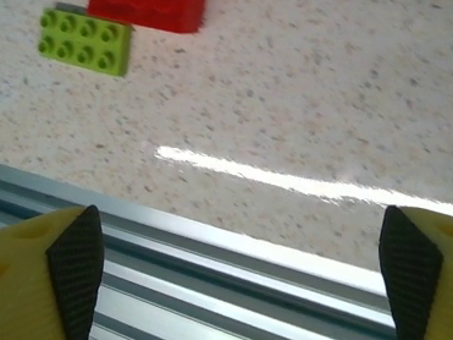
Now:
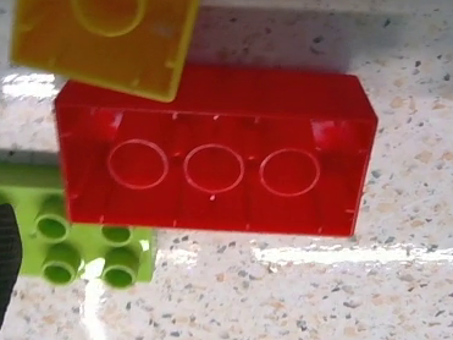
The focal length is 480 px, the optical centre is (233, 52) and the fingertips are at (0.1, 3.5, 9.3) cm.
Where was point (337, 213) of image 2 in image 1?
[178, 21]
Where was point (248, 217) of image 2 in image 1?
[150, 20]
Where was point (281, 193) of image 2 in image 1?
[160, 10]
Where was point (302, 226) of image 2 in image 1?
[168, 27]
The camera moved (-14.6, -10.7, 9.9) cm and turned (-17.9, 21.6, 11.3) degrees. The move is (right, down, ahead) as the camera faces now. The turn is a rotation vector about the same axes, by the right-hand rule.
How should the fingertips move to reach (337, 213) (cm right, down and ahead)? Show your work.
In image 1: (178, 21)
Lens distortion: small
With the camera's turn undone = (178, 21) rotated by (17.9, -21.6, -11.3) degrees = (-60, -119)
Parallax in x = -60 - 337 = -397 px
Pixels from centre = -60 - 233 = -293 px
Depth = (focal length * move right - pixels from centre * move ahead) / parallax = (480 * (-14.6) - (-293) * 9.9) / (-397) = (-7008 - (-2900.7)) / (-397) = -4107.3 / (-397) = 10.3 cm
Right of the camera = (x - centre x) * depth / focal length = (337 - 233) * 10.3 / 480 = 2.2 cm
Down from the camera = (y - centre y) * depth / focal length = (213 - 52) * 10.3 / 480 = 3.5 cm
Offset = (right, down, depth) - fingertips = (2.2, 3.5, 10.3) - (0.1, 3.5, 9.3) = (2.1, 0.0, 1.0) cm
Between the fingers? maybe
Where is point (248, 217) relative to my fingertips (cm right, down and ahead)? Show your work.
In image 1: (150, 20)
Lens distortion: small
With the camera's turn undone = (150, 20) rotated by (17.9, -21.6, -11.3) degrees = (-99, -116)
Parallax in x = -99 - 248 = -347 px
Pixels from centre = -99 - 233 = -332 px
Depth = (focal length * move right - pixels from centre * move ahead) / parallax = (480 * (-14.6) - (-332) * 9.9) / (-347) = (-7008 - (-3286.8)) / (-347) = -3721.2 / (-347) = 10.7 cm
Right of the camera = (x - centre x) * depth / focal length = (248 - 233) * 10.7 / 480 = 0.3 cm
Down from the camera = (y - centre y) * depth / focal length = (217 - 52) * 10.7 / 480 = 3.7 cm
Offset = (right, down, depth) - fingertips = (0.3, 3.7, 10.7) - (0.1, 3.5, 9.3) = (0.2, 0.2, 1.4) cm
Between the fingers? maybe
